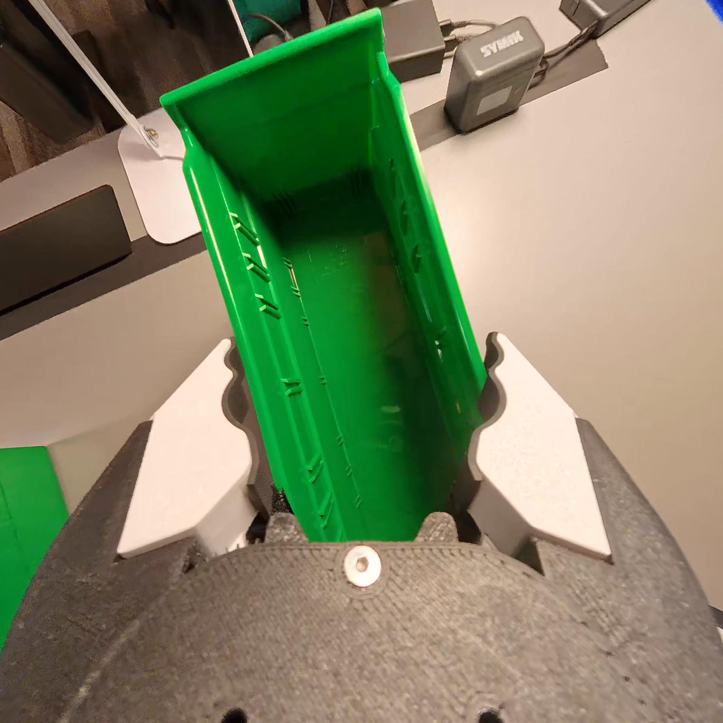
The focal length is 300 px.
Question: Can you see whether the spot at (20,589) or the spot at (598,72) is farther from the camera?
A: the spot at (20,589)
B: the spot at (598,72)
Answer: B: the spot at (598,72)

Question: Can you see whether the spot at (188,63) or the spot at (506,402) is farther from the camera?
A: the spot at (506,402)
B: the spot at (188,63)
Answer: B: the spot at (188,63)

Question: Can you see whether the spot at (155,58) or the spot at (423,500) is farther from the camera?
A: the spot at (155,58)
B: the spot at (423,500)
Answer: A: the spot at (155,58)

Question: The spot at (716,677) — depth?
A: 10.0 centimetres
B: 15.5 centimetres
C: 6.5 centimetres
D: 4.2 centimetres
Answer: D: 4.2 centimetres

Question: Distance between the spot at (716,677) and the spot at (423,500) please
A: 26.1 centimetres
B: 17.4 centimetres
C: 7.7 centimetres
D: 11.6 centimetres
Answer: B: 17.4 centimetres

